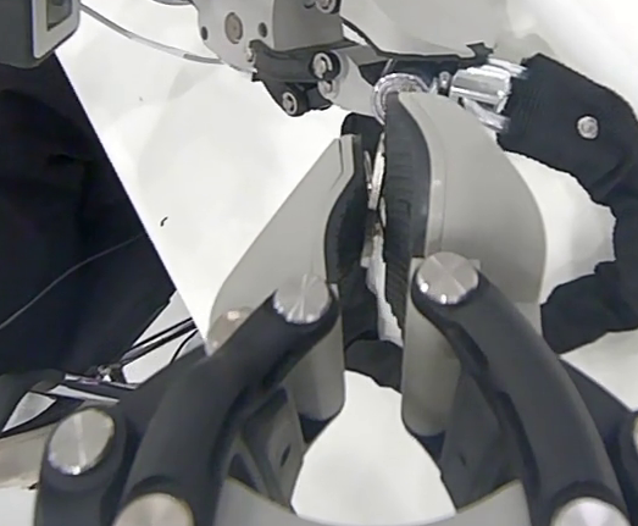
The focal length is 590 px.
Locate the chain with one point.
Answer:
[614, 204]

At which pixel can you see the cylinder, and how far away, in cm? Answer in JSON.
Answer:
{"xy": [478, 82], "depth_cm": 16.7}

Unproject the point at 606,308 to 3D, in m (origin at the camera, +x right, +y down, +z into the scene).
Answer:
(0.118, 0.020, 0.235)

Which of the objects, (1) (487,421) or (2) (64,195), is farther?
(2) (64,195)

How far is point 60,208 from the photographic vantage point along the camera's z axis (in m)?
0.620

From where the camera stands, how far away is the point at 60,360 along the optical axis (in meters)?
0.775

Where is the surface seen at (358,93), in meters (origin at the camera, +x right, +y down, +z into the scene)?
(0.012, -0.057, 0.193)

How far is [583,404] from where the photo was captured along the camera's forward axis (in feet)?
0.256

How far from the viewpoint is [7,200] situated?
58.7cm

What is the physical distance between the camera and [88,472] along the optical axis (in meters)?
0.076

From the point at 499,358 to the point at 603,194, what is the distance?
13.3 centimetres

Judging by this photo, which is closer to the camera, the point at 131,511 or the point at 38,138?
the point at 131,511

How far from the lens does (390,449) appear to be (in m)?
0.357

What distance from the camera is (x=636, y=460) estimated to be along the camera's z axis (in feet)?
0.226

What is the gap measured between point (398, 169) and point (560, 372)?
2.14 inches

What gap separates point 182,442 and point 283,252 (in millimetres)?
37

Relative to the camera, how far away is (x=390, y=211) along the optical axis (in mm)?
119

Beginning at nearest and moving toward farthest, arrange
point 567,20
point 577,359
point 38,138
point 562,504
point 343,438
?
point 562,504, point 567,20, point 577,359, point 343,438, point 38,138
